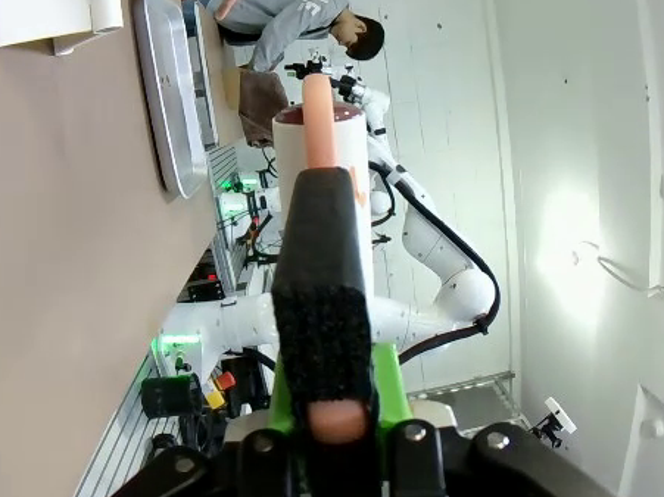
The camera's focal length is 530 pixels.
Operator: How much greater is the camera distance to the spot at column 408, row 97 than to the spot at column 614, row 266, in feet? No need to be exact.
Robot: 4
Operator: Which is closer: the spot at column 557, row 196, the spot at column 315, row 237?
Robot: spot at column 315, row 237
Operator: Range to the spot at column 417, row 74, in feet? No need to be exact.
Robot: 13
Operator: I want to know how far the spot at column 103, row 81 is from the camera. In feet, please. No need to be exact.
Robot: 2
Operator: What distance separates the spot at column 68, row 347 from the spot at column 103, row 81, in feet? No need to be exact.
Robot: 1
